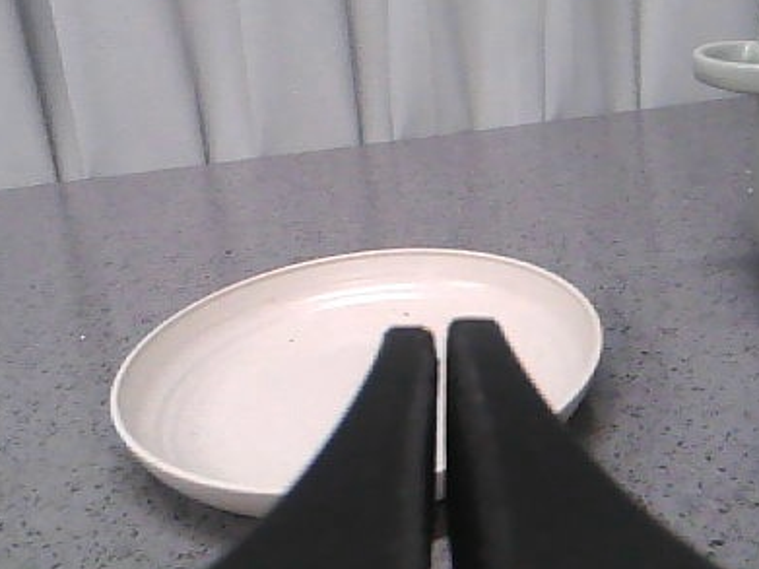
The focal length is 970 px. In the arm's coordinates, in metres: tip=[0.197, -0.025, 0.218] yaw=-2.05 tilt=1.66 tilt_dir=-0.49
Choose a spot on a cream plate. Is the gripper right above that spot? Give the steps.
Cream plate: pixel (235, 371)
Spot straight below the gripper: below the picture
Offset right in the picture ≈ -0.098 m
Offset up in the picture ≈ 0.270 m
Picture right, in the arm's axes = (cos(yaw), sin(yaw)) = (cos(-2.05), sin(-2.05)) = (-0.461, -0.887)
Picture up, in the arm's axes = (-sin(yaw), cos(yaw)) = (0.887, -0.461)
Move = offset right × picture right + offset up × picture up = -0.098 × (-0.461, -0.887) + 0.270 × (0.887, -0.461) = (0.285, -0.038) m
Goal = tip + move = (0.197, -0.025) + (0.285, -0.038) = (0.482, -0.063) m
Length of the move = √(0.285² + (-0.038)²) = 0.288 m
Lined up (within 0.02 m)? 0.288 ≥ 0.02, so no
